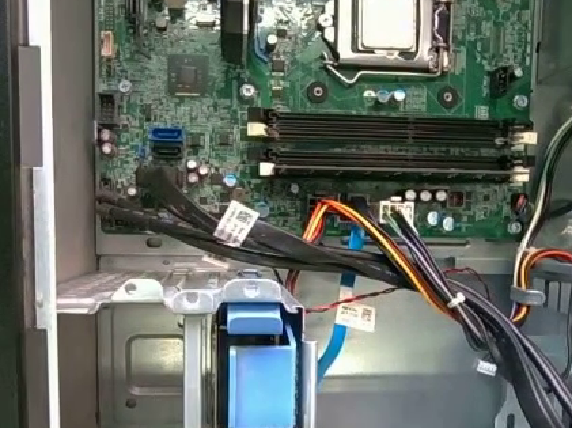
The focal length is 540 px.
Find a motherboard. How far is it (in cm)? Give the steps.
Position in the image: (288, 76)
Edges: (98, 91), (529, 91)
Span in pixels = 529 − 98 = 431 px
Actual span ≈ 24.1 cm
Depth = focal length × actual span / span in pixels = 540 × 24.1 / 431 = 30.2 cm
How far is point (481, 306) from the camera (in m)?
0.258
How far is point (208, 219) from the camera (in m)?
0.235
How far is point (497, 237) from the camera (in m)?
0.317
